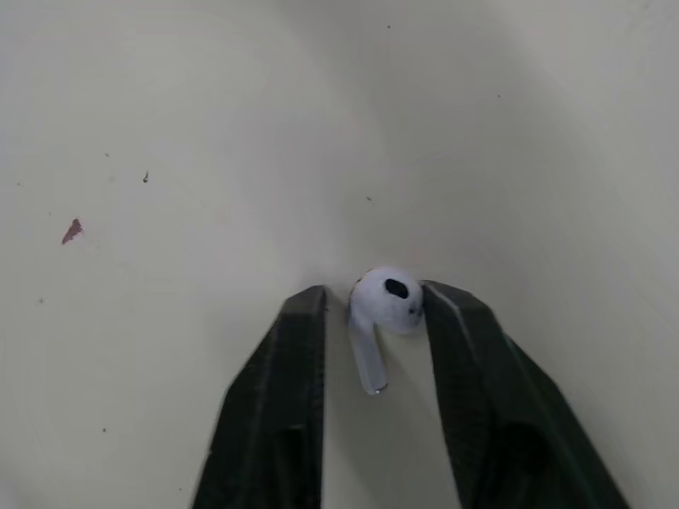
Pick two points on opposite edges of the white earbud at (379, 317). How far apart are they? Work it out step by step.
True size ≈ 2.5 cm
Endpoints: (356, 363), (403, 271)
Size in the image = √((403 − 356)² + (363 − 271)²) = 103 px
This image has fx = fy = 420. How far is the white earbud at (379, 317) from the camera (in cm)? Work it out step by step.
Depth = focal length × true size ÷ size in the image = 420 × 2.5 ÷ 103 = 10.2 cm
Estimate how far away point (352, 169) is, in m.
0.103
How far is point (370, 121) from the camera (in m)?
0.102
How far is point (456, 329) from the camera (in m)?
0.075
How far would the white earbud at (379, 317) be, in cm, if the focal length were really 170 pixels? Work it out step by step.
Depth = focal length × true size ÷ size in the image = 170 × 2.5 ÷ 103 = 4.1 cm
